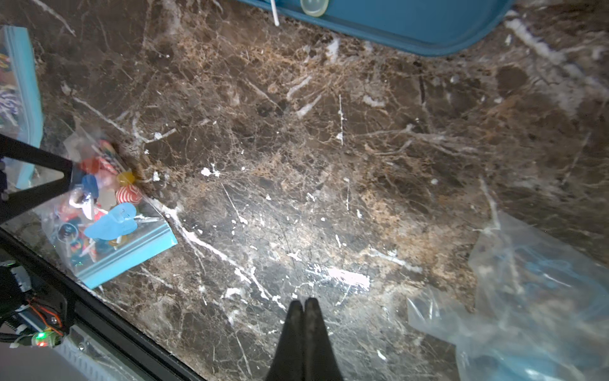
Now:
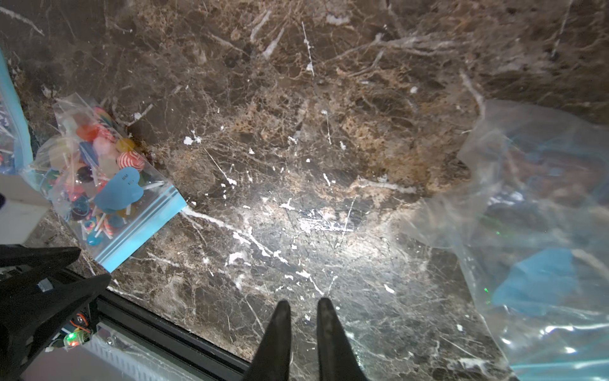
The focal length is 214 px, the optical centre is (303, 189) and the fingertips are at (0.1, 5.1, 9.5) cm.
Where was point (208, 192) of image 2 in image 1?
[217, 225]
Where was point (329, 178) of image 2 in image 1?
[341, 240]
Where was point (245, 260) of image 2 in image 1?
[243, 297]
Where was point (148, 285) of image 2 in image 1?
[135, 299]
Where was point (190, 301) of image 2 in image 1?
[177, 324]
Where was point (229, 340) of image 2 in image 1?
[211, 370]
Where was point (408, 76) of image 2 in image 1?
[431, 168]
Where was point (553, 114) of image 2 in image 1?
[558, 243]
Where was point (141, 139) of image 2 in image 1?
[157, 158]
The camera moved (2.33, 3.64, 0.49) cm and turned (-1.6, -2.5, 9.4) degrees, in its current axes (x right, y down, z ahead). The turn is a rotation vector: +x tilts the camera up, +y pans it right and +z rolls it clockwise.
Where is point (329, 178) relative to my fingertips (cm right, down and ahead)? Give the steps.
Same point in image 1: (341, 240)
Lens distortion: small, but non-square pixels can throw off triangulation
Depth ≈ 17.0 cm
Right of the camera = (x - centre x) × depth / focal length = (329 - 303) × 17.0 / 214 = 2.1 cm
Down from the camera = (y - centre y) × depth / focal length = (178 - 189) × 17.0 / 214 = -0.9 cm
Offset = (right, down, depth) - fingertips = (2.1, -0.9, 17.0) - (0.1, 5.1, 9.5) = (2.0, -6.0, 7.5) cm
Is that point where the fingertips would close? no
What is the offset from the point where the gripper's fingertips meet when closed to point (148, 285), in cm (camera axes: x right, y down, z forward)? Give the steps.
Same point in image 1: (135, 299)
Lens distortion: small
Without the rotation = (135, 299) rotated by (1.6, 2.5, -9.4) degrees = (170, 312)
Disparity in y = 312 - 285 = 27 px
Pixels from centre = 312 - 189 = 123 px
Depth = (focal length × move down - pixels from centre × move ahead) / disparity = (214 × 3.64 - 123 × 0.49) / 27 = (778.96 - 60.27) / 27 = 718.69 / 27 = 26.6 cm
Right of the camera ≈ -19.4 cm
Down from the camera ≈ 11.2 cm
Offset = (right, down, depth) - fingertips = (-19.4, 11.2, 26.6) - (0.1, 5.1, 9.5) = (-19.5, 6.1, 17.1) cm
Is that point where the fingertips would close? no
